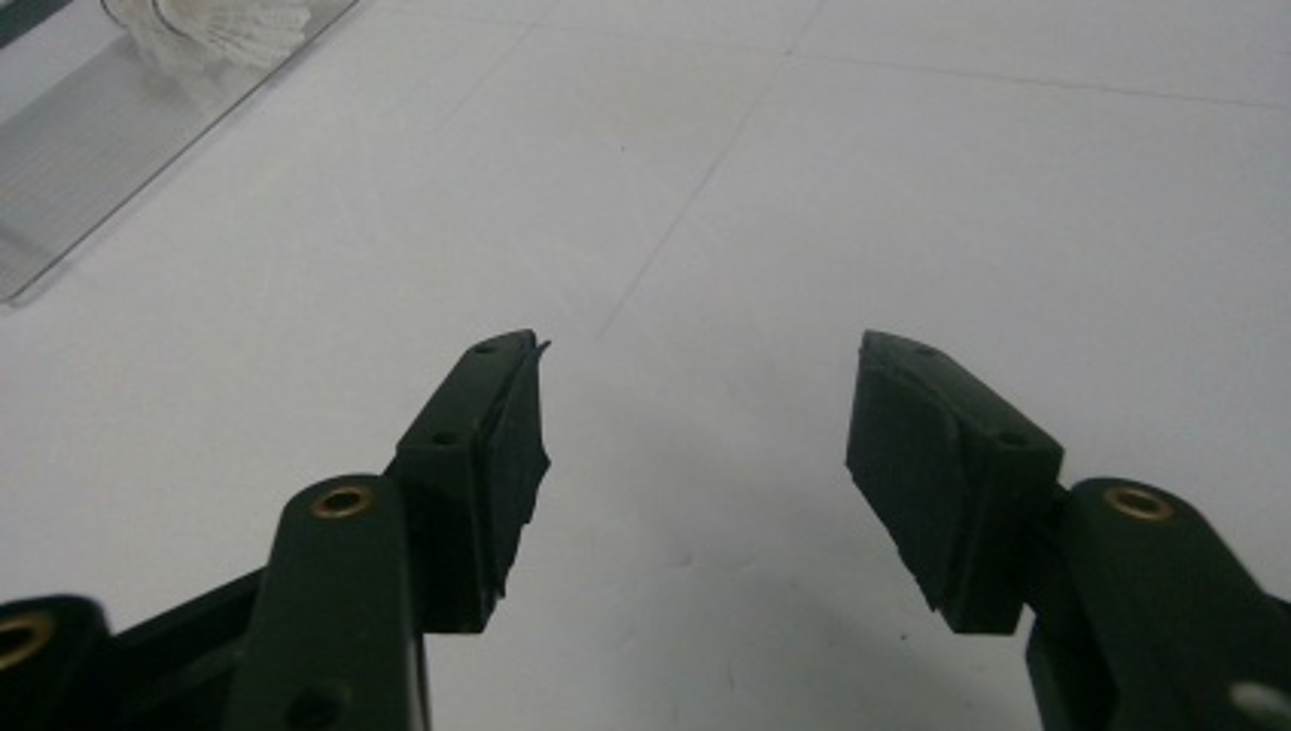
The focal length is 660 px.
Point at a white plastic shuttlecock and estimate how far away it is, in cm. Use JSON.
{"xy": [190, 35], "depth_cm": 32.6}
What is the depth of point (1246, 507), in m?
0.130
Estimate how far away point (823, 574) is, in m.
0.140
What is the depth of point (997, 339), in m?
0.161
